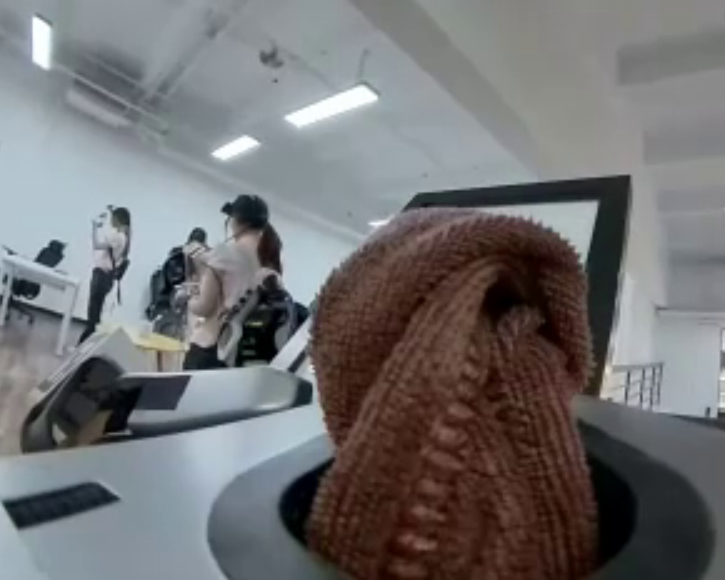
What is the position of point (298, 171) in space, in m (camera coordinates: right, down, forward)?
(-1.263, -2.180, 7.057)

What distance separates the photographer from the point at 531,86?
5.291 ft

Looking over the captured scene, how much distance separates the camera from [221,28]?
11.362 feet

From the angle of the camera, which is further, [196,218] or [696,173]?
[196,218]

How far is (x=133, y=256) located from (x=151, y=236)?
447mm

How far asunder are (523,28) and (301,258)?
6.514 metres

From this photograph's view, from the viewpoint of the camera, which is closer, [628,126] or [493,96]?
[493,96]

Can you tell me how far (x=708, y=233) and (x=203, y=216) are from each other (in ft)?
29.701

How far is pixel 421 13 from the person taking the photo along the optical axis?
3.535 ft

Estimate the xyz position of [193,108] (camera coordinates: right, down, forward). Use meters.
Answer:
(-2.904, -2.787, 5.777)

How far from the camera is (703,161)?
10.295 feet

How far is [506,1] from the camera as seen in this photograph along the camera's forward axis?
1.379 metres

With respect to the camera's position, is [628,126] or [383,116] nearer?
[628,126]

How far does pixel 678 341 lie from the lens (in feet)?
19.055

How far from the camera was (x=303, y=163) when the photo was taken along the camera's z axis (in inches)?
271.28

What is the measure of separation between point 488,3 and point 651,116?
3.167 meters

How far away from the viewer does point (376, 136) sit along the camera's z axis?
17.477 ft
